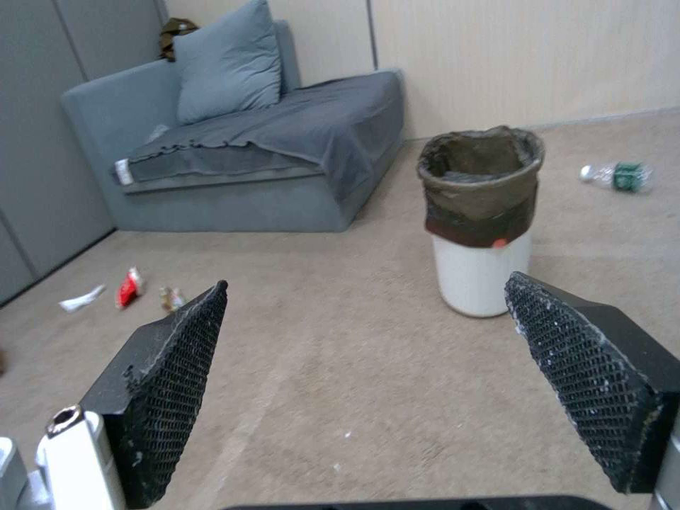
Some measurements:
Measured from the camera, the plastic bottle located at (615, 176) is 95.3 cm away.
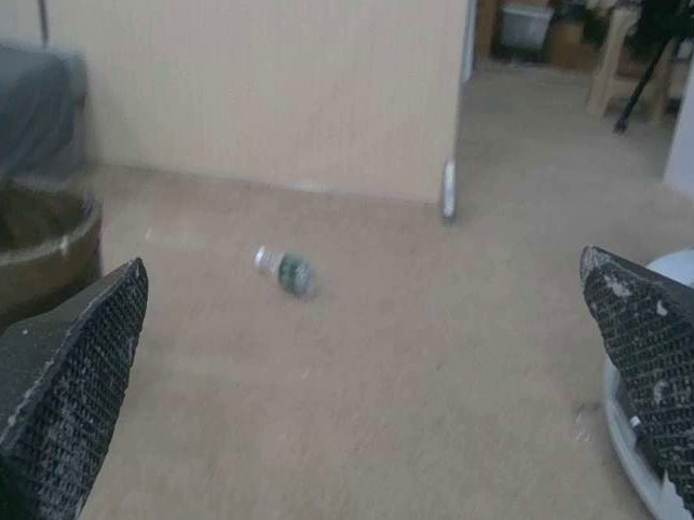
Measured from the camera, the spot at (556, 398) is 95.4 cm away.
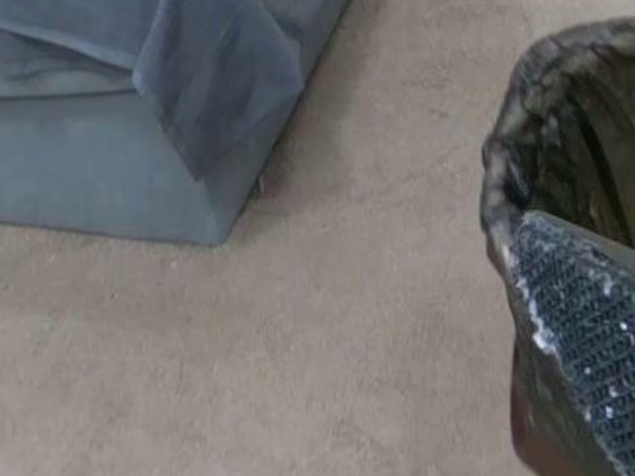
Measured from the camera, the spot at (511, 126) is 45.9 cm away.
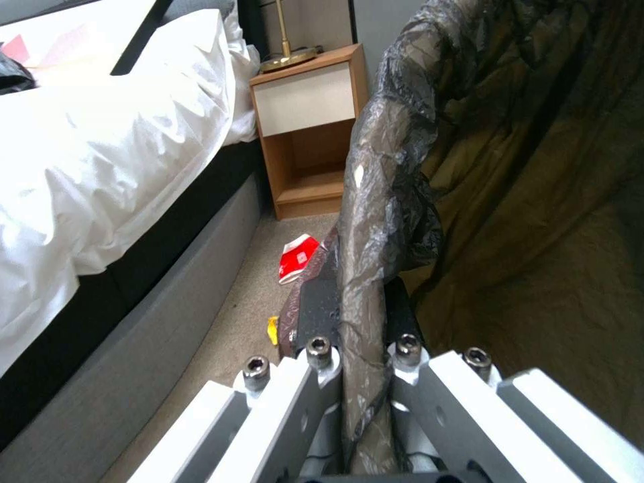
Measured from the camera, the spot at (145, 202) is 64.1 cm away.
